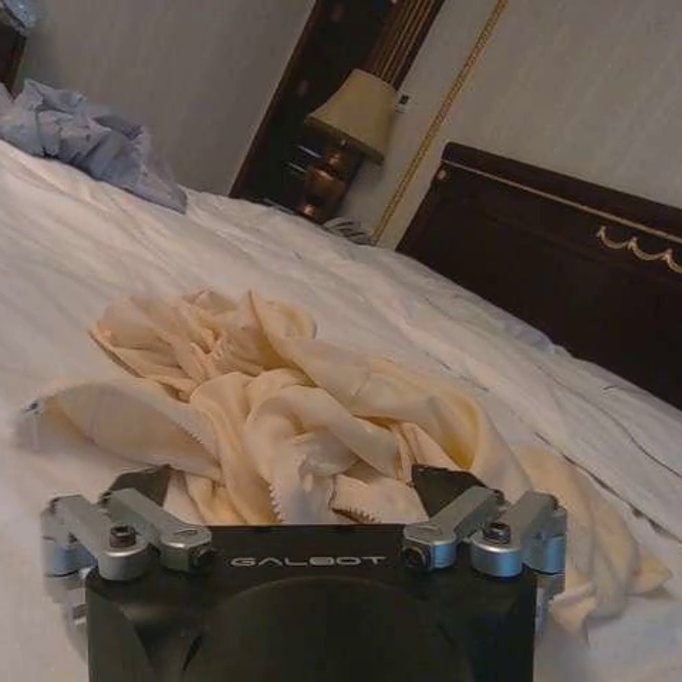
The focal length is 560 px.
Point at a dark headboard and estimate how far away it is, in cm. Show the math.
Pixel: (566, 252)
Edge pixels: (552, 337), (626, 194)
Span in the image = sqrt((626 - 552)^2 + (337 - 194)^2) = 161 px
Actual span: about 51.9 cm
Depth = focal length * actual span / span in the image = 560 * 51.9 / 161 = 180.5 cm
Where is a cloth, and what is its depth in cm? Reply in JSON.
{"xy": [289, 426], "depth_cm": 32.2}
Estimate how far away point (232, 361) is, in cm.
40.3
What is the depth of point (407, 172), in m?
2.68
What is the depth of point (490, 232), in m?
2.21
